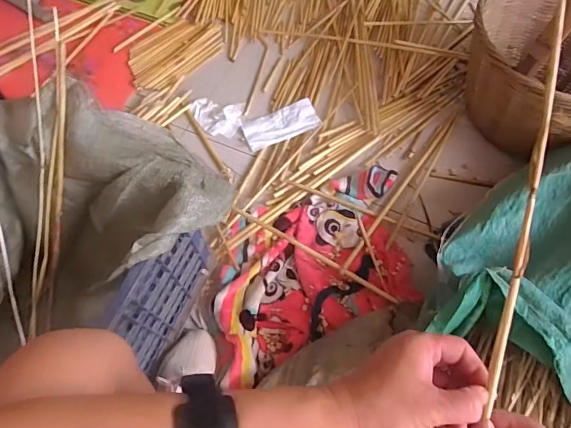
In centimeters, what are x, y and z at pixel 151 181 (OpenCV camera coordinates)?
(-17.8, -4.4, 57.3)

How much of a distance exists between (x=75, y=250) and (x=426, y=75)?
2.922ft

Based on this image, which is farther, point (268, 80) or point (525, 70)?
point (268, 80)

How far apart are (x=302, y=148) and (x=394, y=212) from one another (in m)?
0.259

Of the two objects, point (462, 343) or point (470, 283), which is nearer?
point (462, 343)

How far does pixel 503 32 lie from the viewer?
1017 millimetres

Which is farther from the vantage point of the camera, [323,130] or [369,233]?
[323,130]

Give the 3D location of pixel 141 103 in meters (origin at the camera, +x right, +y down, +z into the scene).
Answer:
(-0.329, -0.255, 0.980)

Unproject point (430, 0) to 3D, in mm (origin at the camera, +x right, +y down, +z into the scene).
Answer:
(437, -644, 1187)

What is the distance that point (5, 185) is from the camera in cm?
65.3

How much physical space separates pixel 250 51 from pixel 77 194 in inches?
24.94

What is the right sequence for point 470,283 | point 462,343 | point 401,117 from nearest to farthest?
point 462,343
point 470,283
point 401,117

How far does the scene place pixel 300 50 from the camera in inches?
43.16

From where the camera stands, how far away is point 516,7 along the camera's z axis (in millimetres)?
958

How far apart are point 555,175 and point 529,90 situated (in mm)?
191

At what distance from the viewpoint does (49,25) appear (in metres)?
1.095

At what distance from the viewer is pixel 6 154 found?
2.057 feet

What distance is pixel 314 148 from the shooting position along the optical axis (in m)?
0.950

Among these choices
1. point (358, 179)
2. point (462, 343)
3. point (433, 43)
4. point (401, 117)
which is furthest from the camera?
point (433, 43)

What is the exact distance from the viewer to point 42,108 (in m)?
0.590

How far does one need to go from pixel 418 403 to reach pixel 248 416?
11.1cm

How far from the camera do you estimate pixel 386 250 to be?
81.9cm

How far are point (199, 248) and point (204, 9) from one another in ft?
2.437
